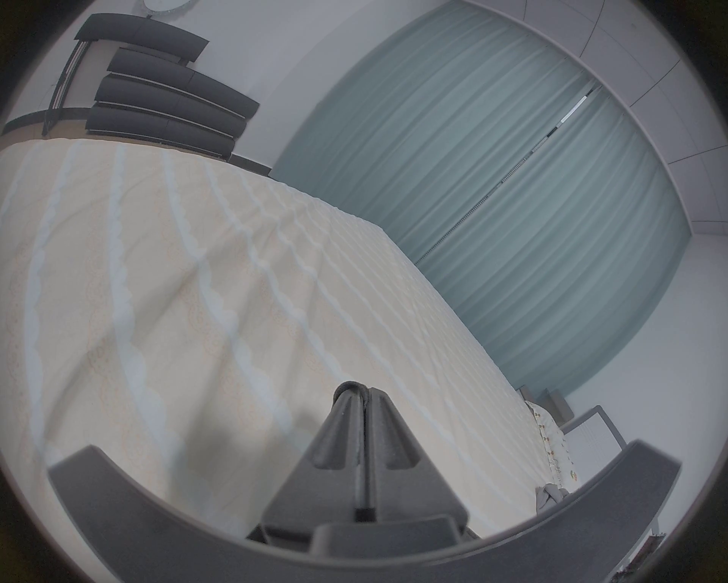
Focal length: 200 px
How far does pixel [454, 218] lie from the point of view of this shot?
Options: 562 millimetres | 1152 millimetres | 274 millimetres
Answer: 1152 millimetres
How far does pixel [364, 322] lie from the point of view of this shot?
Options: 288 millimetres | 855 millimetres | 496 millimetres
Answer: 288 millimetres
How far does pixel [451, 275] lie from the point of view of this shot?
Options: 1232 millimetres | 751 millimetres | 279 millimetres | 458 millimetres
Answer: 1232 millimetres
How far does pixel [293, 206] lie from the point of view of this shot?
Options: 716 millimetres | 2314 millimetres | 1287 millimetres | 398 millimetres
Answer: 398 millimetres
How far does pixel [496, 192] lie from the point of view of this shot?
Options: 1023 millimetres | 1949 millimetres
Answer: 1023 millimetres
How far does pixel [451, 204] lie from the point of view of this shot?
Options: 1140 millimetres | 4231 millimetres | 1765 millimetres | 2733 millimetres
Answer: 1140 millimetres
